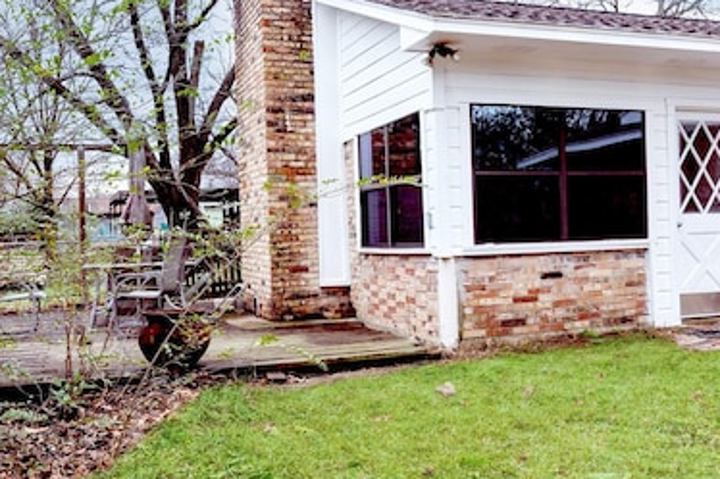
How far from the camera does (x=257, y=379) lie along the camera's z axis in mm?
6308

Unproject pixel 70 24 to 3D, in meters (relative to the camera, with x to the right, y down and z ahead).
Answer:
(-1.53, -1.16, 4.38)

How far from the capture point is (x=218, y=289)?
9.72 meters

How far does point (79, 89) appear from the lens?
14.9 ft

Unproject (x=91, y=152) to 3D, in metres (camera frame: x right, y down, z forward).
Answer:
(-1.60, -0.52, 4.92)

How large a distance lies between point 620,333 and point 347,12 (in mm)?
4630

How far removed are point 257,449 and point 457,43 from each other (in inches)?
150

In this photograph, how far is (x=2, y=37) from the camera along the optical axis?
422 cm

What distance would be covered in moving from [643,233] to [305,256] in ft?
13.1

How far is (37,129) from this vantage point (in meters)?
4.30

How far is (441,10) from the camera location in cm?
674

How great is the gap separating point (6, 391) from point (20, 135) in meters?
2.35

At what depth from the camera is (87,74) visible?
4449mm

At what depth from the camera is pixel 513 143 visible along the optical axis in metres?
6.95

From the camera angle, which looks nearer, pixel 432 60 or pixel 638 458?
pixel 638 458

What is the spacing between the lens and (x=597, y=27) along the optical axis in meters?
6.54

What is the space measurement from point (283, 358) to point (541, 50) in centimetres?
351

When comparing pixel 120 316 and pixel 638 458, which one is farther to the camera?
pixel 120 316

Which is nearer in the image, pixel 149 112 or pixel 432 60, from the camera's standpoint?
pixel 149 112

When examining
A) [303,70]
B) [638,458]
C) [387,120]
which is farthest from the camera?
[303,70]

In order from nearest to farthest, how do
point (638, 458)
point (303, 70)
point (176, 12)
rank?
point (638, 458), point (303, 70), point (176, 12)

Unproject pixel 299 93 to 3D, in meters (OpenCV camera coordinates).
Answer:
(-0.70, -1.75, 9.42)

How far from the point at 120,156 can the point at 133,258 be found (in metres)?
2.23
